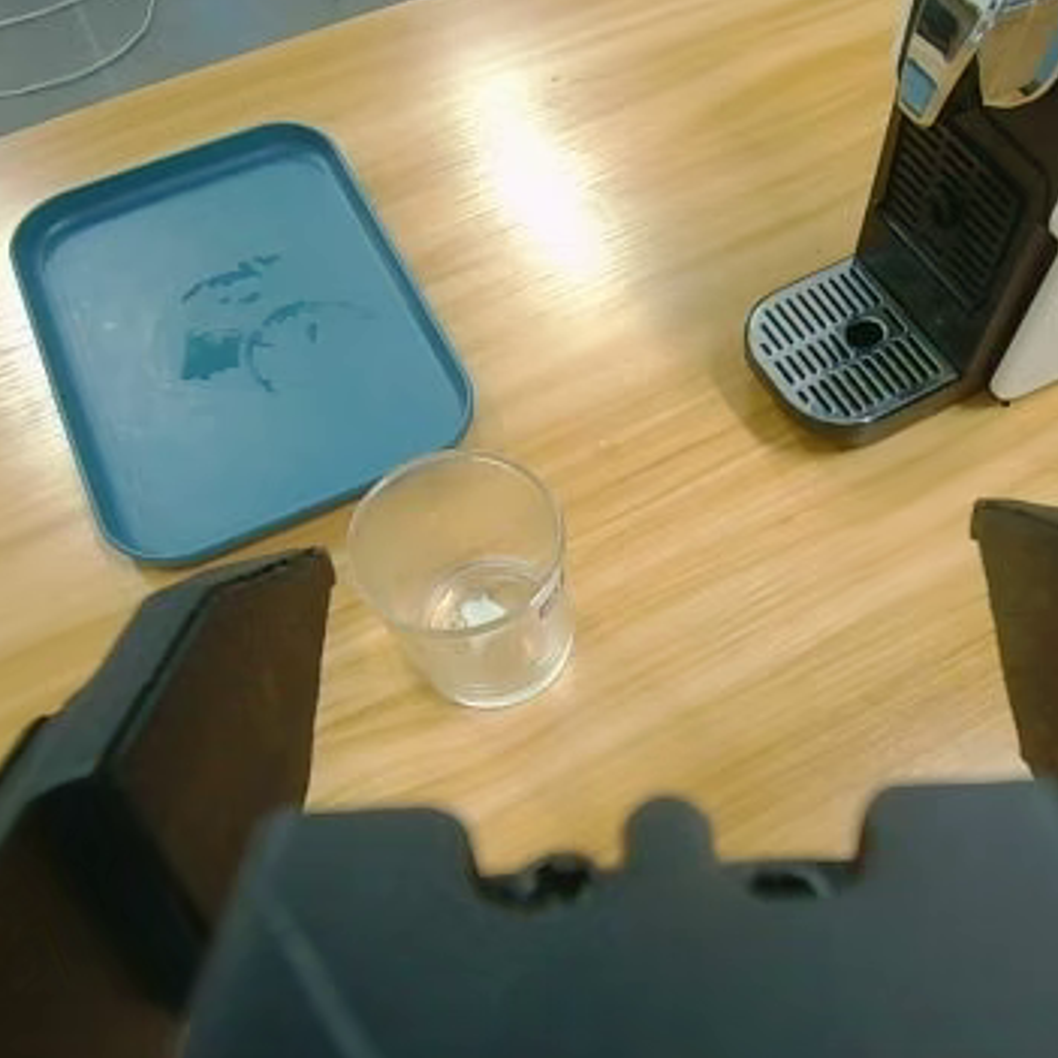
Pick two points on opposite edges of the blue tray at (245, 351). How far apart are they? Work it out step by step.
Physical size ~ 17.2 cm
Edges: (58, 405), (402, 268)
Size in the image = sqrt((402 - 58)**2 + (405 - 268)**2) = 370 px
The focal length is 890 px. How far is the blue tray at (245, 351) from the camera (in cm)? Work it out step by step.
Depth = focal length * physical size / size in the image = 890 * 17.2 / 370 = 41.4 cm
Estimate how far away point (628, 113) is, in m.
0.503
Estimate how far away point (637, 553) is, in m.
0.391
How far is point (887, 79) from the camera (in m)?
0.518
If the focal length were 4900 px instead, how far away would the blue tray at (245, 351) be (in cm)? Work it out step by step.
Depth = focal length * physical size / size in the image = 4900 * 17.2 / 370 = 227.8 cm
